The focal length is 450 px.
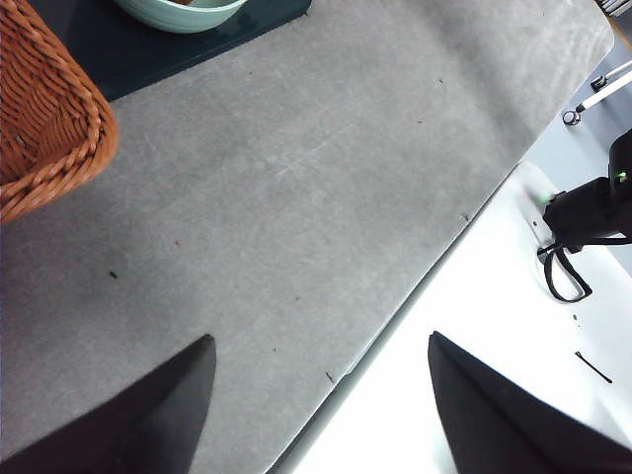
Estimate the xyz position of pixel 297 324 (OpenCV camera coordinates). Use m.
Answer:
(-0.018, 0.062, 0.320)

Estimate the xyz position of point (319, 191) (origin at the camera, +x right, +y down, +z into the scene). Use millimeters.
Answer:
(-3, -38, 367)

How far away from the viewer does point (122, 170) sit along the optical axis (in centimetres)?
29.6

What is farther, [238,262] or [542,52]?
[542,52]

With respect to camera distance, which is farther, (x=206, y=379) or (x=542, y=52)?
(x=542, y=52)

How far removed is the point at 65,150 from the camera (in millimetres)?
238

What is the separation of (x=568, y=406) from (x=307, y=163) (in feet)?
1.094

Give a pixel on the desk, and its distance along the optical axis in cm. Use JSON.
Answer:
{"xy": [295, 197], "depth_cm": 35.4}

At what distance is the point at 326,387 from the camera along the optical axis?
315 millimetres

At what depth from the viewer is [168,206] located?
0.302 m

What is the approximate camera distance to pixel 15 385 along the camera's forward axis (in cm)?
23.3

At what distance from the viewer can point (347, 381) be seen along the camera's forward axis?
326 millimetres

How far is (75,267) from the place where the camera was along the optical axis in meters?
0.264

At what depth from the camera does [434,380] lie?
116mm

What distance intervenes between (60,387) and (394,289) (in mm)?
241

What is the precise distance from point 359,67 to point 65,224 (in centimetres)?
29.9

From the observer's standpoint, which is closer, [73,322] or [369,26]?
[73,322]

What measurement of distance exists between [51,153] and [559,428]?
273mm
